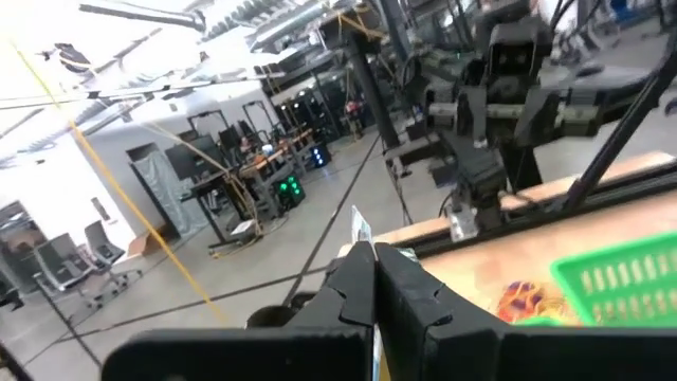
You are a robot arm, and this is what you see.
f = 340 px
Note to self: check how much farther pixel (68,37) is from the camera than pixel (419,150). Report lengths in meters. 3.17 meters.
I need the depth offset of pixel (69,266) relative to pixel (601,196), please. Report lengths in meters. 4.06 meters.
Relative to the camera, is pixel (38,320) nearer than pixel (460,252)? Nope.
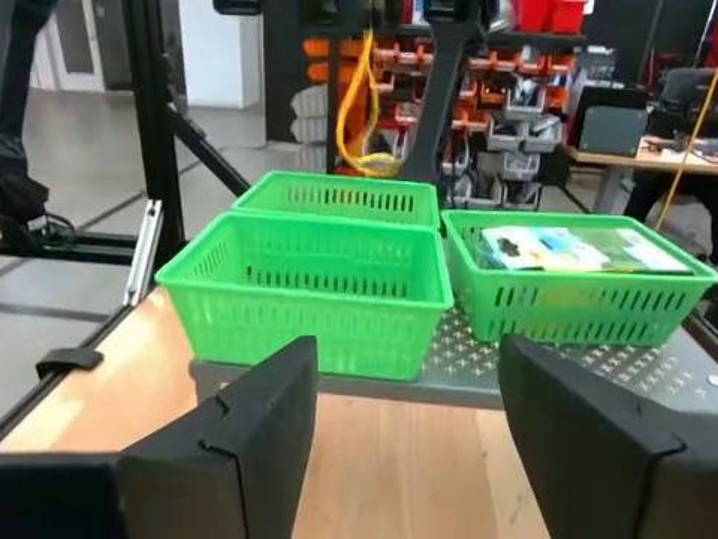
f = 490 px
Note to self: check how much farther pixel (219,42) is from the camera than pixel (588,157). Report lengths in meters. 2.56 meters.
I need the depth offset of pixel (66,38) relative to pixel (3,110), please. Report lengths in meters. 3.91 meters.
Relative to the camera, is pixel (394,51) nearer than pixel (407,475)? Nope.
